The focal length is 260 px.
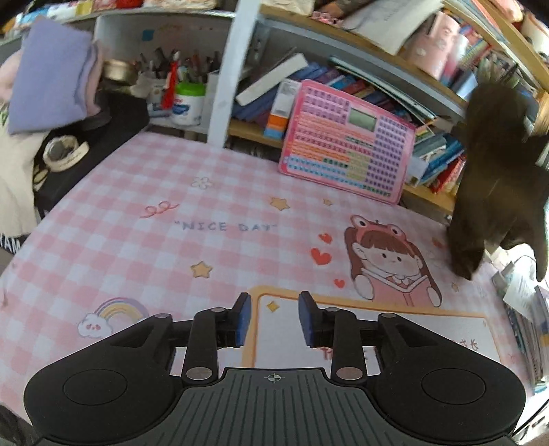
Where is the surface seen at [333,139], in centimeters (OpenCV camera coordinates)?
(12.7, -21.2, 52.2)

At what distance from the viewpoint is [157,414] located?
0.04 metres

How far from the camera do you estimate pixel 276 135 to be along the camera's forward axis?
0.55 m

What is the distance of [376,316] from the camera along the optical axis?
1.086 feet

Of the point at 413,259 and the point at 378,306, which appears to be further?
the point at 413,259

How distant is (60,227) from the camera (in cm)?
27.1

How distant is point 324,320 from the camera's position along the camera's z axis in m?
0.10

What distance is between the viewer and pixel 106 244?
28.3cm

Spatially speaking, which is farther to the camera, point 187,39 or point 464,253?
point 187,39

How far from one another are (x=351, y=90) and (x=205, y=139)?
374mm

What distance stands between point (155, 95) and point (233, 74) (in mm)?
288

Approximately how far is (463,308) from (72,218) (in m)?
0.70

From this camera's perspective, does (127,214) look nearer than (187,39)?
Yes

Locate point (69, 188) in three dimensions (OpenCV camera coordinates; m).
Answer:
(-0.345, -0.081, 0.321)

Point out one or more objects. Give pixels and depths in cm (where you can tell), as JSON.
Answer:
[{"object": "dark brown garment", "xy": [494, 178]}, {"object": "pink checked desk mat", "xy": [171, 213], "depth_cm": 35.8}, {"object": "pink toy keyboard tablet", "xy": [347, 144], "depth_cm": 52.9}, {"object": "white tub", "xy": [187, 102], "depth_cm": 53.1}]

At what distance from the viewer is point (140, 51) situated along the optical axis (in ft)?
1.94

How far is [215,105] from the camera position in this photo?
0.48 m

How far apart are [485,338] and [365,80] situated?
627mm
